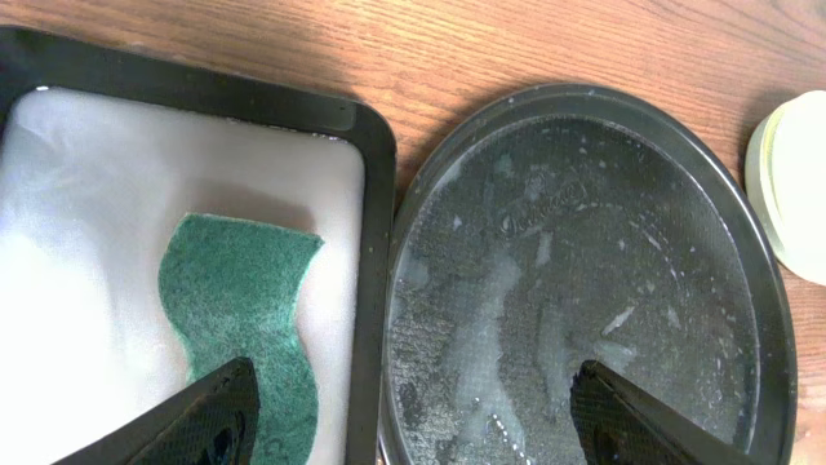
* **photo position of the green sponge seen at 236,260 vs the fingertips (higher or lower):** higher
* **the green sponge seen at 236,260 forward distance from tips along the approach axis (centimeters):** 9.2
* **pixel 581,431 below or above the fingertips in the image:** below
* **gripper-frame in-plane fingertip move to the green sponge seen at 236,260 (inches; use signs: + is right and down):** (-3.1, 0.8)
